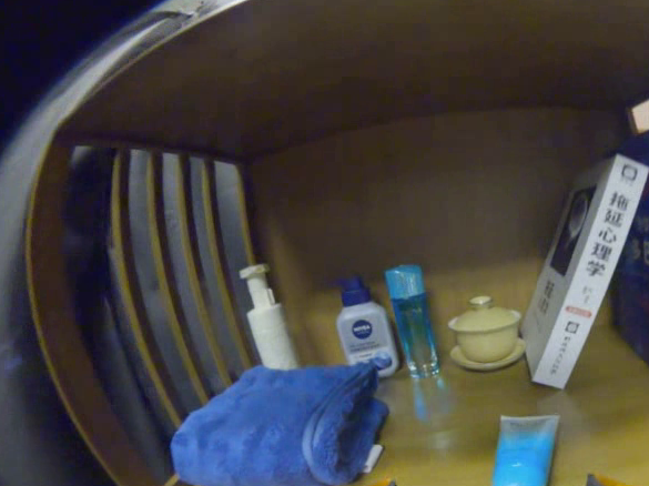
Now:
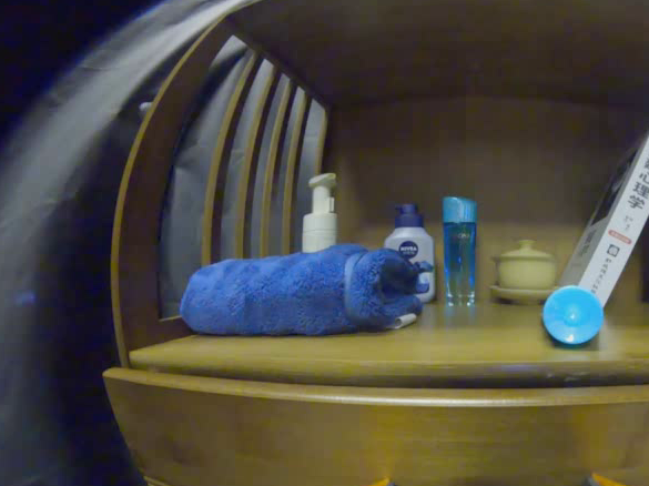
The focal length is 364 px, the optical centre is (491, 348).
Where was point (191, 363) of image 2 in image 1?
out of view
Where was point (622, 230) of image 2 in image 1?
[581, 303]
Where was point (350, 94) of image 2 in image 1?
[258, 144]
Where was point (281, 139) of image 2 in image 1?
[192, 238]
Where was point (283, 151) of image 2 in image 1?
[200, 251]
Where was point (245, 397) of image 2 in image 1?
out of view
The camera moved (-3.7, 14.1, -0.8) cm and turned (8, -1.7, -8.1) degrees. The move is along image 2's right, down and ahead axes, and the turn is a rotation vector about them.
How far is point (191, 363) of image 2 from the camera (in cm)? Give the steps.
Same point in image 1: out of view, so can't triangulate
Depth by eye ≈ 15.2 cm
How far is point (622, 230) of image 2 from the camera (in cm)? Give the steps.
Same point in image 1: (581, 303)
Lens distortion: too large to triangulate
Depth by eye ≈ 32.0 cm
